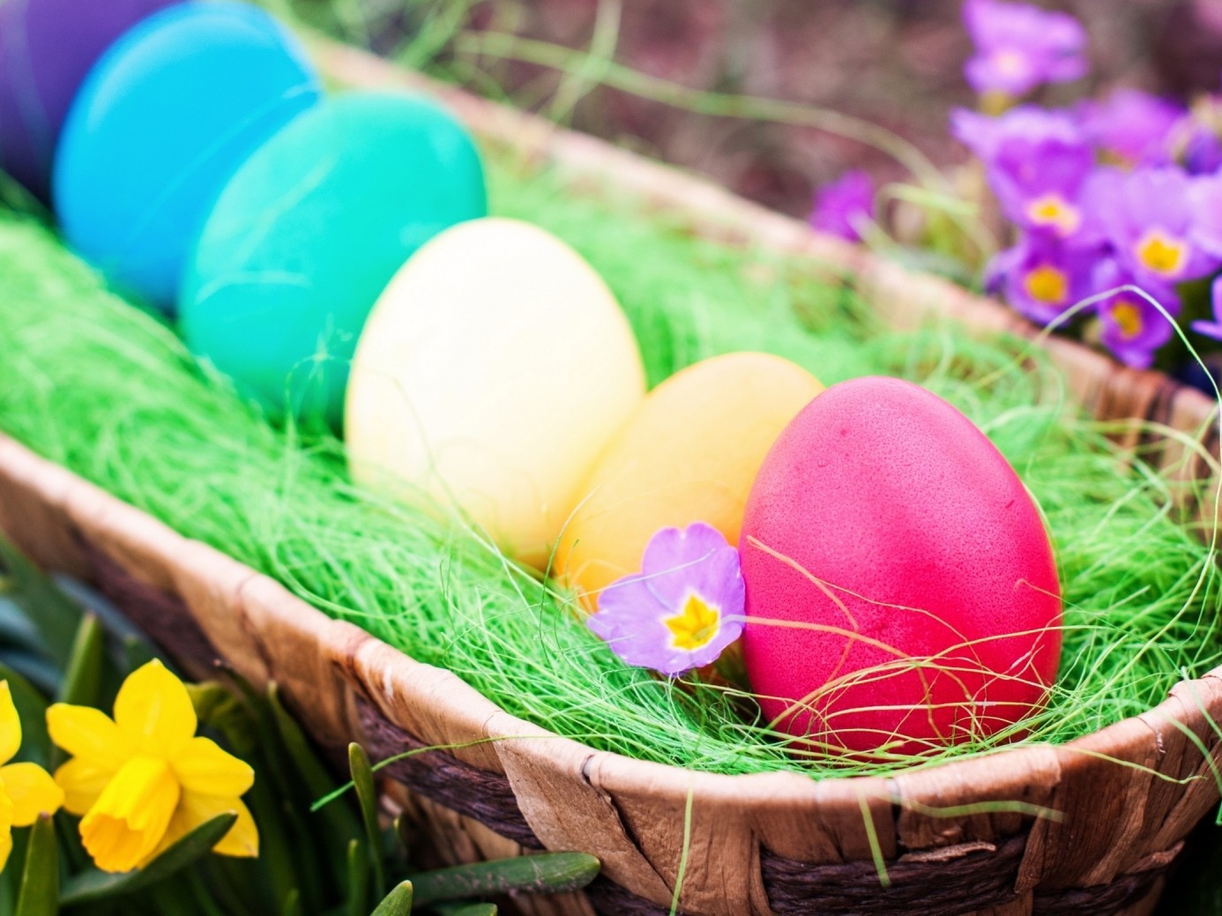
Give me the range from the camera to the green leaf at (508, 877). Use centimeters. 24 cm
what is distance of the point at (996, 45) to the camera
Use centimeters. 36 cm
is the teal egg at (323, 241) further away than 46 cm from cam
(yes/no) No
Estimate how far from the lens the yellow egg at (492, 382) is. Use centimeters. 28 cm
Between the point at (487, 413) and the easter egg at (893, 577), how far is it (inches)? 3 in
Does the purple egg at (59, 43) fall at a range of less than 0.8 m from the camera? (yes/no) Yes
